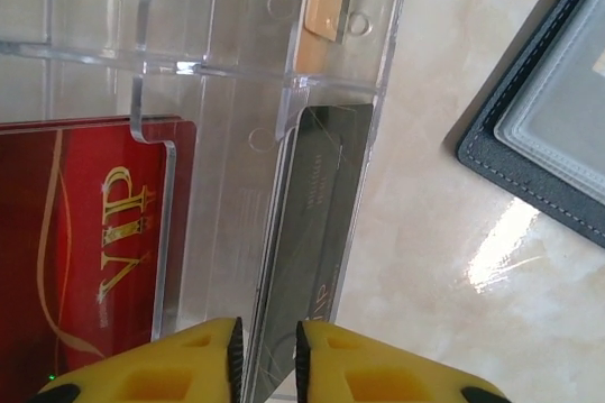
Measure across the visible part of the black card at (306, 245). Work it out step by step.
Physical size ≈ 8.3 cm
Endpoints: (276, 387), (337, 105)
Apparent size = √((337 - 276)² + (387 - 105)²) = 289 px
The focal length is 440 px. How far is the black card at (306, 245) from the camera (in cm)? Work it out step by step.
Distance = focal length × physical size / apparent size = 440 × 8.3 / 289 = 12.6 cm
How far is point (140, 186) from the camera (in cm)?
9.3
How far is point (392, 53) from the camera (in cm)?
14.1
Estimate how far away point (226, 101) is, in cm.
14.7
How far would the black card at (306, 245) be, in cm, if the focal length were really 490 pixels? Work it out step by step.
Distance = focal length × physical size / apparent size = 490 × 8.3 / 289 = 14.1 cm
